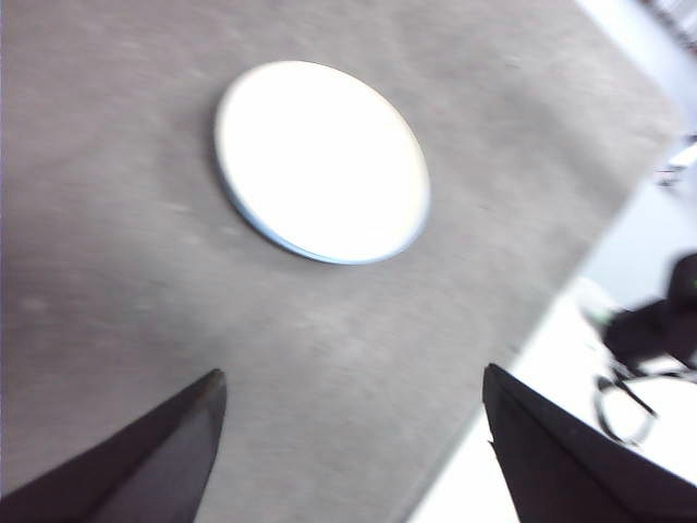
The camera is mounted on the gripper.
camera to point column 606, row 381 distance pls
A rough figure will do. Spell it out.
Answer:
Fifty centimetres.
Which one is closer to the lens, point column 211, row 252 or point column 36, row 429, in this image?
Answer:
Point column 36, row 429.
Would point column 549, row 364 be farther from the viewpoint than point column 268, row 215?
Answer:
Yep.
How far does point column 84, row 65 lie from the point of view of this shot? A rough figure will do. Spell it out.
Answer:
Forty-three centimetres.
